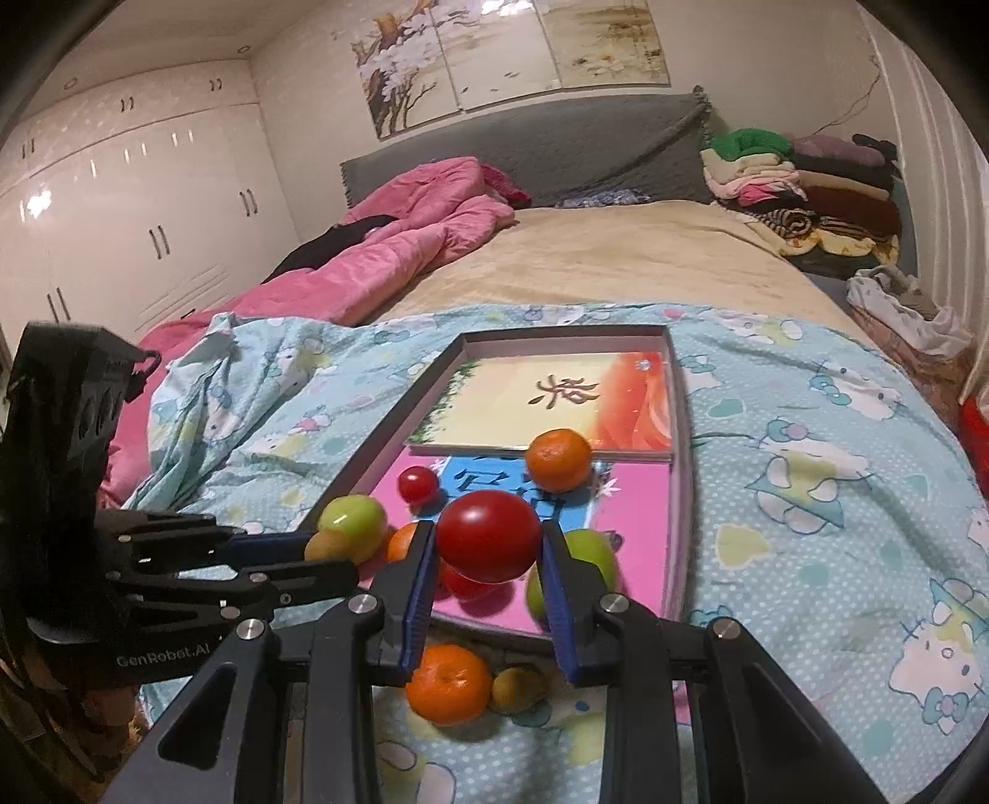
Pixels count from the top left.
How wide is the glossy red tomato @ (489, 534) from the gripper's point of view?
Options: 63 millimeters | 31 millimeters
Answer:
31 millimeters
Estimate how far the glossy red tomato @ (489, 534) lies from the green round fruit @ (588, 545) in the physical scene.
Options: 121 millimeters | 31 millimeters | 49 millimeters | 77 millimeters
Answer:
77 millimeters
